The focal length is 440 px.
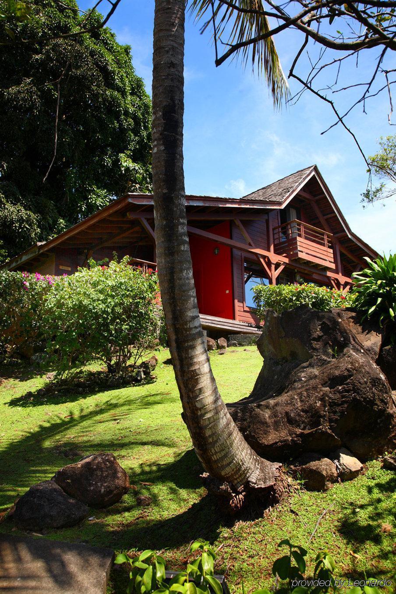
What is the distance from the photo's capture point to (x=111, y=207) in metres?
13.3

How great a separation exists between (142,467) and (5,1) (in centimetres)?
461

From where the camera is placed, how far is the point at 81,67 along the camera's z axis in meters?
21.0

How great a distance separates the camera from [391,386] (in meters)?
5.12

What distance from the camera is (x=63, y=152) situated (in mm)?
20422

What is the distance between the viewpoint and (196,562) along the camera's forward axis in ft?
7.22

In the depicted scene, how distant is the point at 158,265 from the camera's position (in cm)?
301

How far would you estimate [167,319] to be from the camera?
2918mm

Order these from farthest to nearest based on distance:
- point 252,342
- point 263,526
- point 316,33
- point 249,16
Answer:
point 252,342, point 249,16, point 316,33, point 263,526

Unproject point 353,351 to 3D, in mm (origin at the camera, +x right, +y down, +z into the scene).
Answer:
(1542, 546, 4383)

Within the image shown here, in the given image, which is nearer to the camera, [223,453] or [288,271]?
[223,453]

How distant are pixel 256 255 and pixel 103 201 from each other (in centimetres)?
861

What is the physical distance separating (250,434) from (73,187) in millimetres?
19465

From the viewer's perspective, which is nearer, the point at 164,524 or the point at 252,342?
the point at 164,524

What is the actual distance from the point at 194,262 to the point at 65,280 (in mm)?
10030

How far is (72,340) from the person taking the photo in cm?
895

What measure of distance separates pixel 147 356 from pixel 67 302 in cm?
310

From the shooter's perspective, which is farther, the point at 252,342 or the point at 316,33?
the point at 252,342

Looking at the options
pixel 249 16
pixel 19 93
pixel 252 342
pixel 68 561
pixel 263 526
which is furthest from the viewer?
pixel 19 93

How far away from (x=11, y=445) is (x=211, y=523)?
3653mm

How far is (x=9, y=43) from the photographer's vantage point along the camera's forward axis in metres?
3.67

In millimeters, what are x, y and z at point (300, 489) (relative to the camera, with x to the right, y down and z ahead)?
(851, 1605, 3672)

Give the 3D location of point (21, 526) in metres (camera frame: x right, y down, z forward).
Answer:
(-1.42, 1.85, 3.56)
